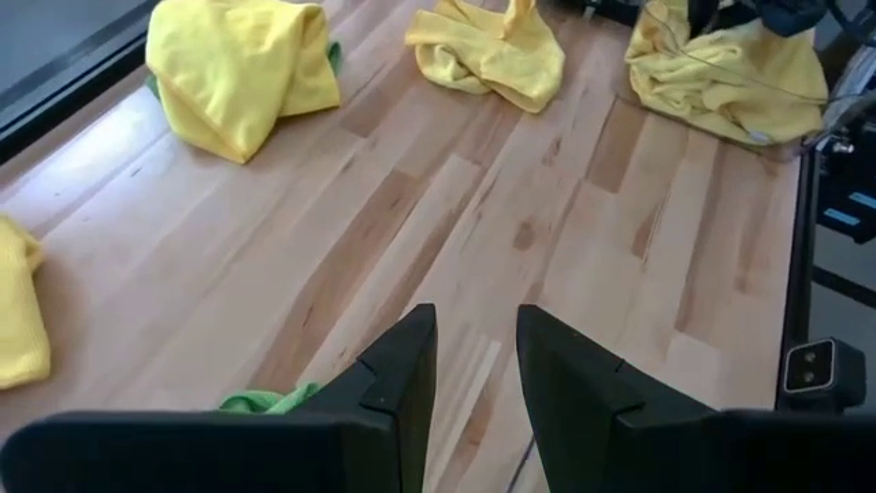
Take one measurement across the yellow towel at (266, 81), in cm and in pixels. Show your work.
True size ~ 17.2 cm
Endpoints: (158, 81), (336, 81)
Size in the image = 336 - 158 = 178 px
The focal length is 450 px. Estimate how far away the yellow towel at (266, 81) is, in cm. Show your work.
Depth = focal length * true size / size in the image = 450 * 17.2 / 178 = 43.5 cm
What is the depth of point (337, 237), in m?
0.417
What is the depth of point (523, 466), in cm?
33.4
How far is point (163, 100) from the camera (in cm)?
42.8
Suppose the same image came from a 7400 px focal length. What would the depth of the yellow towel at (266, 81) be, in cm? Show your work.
Depth = focal length * true size / size in the image = 7400 * 17.2 / 178 = 715.1 cm
